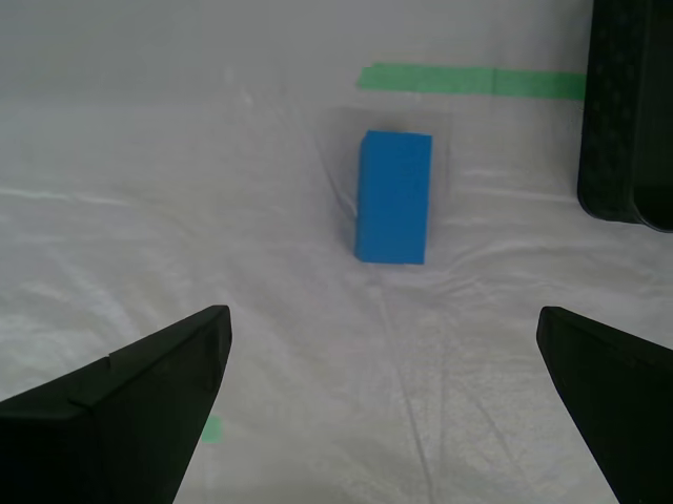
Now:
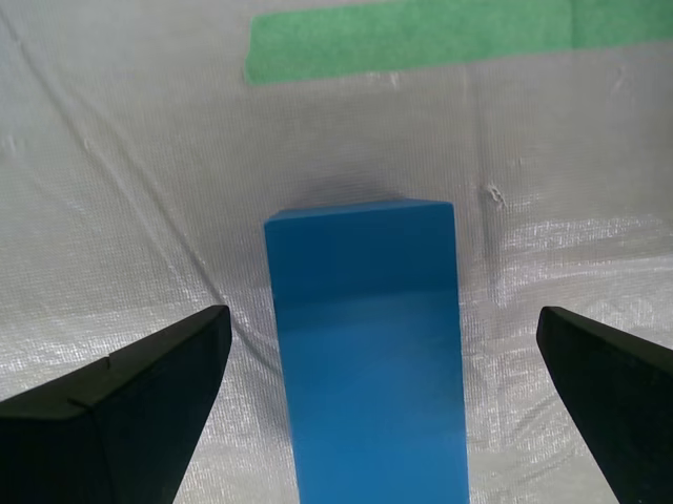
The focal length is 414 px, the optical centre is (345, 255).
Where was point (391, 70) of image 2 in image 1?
[416, 92]
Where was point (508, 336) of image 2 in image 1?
[452, 216]
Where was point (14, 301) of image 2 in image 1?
[246, 161]
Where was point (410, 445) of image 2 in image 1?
[405, 224]
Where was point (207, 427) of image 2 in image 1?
[313, 234]
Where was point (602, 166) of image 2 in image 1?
[501, 146]
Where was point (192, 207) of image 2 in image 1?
[327, 134]
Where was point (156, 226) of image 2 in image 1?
[310, 139]
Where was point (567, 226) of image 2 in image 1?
[484, 170]
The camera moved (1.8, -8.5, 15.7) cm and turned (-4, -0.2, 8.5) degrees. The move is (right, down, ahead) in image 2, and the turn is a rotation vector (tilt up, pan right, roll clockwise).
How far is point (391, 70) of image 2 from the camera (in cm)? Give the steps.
Same point in image 1: (416, 92)
Lens distortion: small
With the camera's turn undone = (416, 92) rotated by (4, 0.2, -8.5) degrees = (392, 48)
Disparity in y = 48 - 70 = -22 px
Pixels from centre = 48 - 255 = -207 px
Depth = (focal length * move down - pixels from centre * move ahead) / disparity = (414 * (-8.5) - (-207) * 15.7) / (-22) = (-3519 - (-3249.9)) / (-22) = -269.1 / (-22) = 12.2 cm
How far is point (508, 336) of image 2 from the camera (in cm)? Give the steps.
Same point in image 1: (452, 216)
Lens distortion: small
With the camera's turn undone = (452, 216) rotated by (4, 0.2, -8.5) degrees = (445, 171)
Disparity in y = 171 - 336 = -165 px
Pixels from centre = 171 - 255 = -84 px
Depth = (focal length * move down - pixels from centre * move ahead) / disparity = (414 * (-8.5) - (-84) * 15.7) / (-165) = (-3519 - (-1318.8)) / (-165) = -2200.2 / (-165) = 13.3 cm
